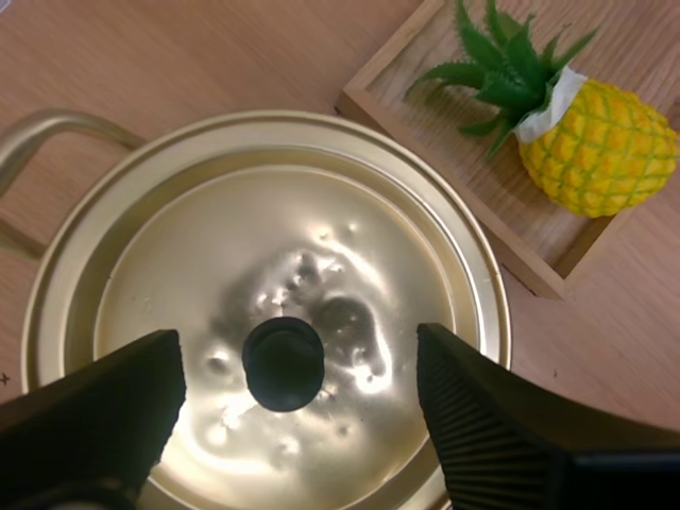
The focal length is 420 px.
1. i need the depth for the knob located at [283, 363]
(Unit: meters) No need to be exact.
0.12 m
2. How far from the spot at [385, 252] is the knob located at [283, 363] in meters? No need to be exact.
0.06 m
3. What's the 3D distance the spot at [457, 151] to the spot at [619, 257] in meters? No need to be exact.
0.12 m
